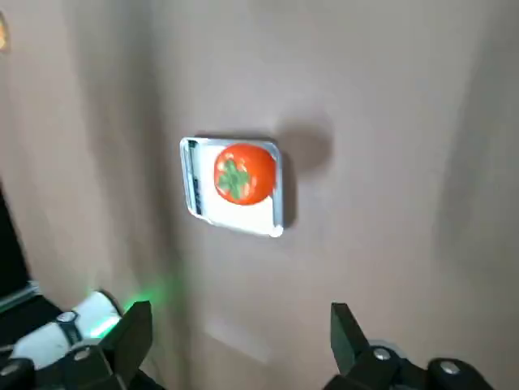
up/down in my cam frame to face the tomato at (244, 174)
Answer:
up
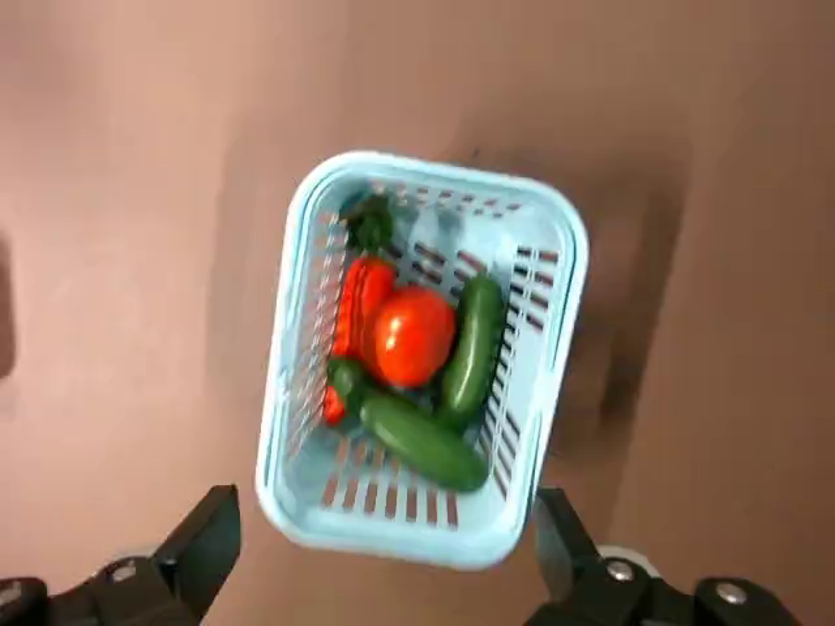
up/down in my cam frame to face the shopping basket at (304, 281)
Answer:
up
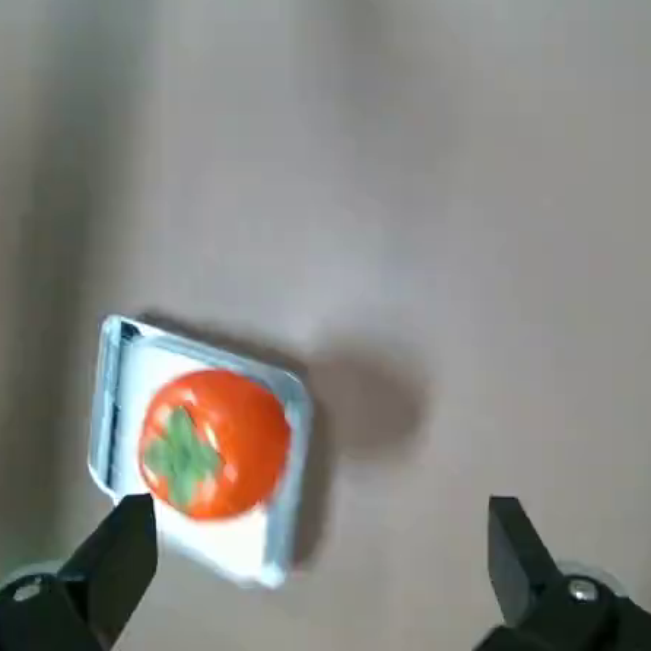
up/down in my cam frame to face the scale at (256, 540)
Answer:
down
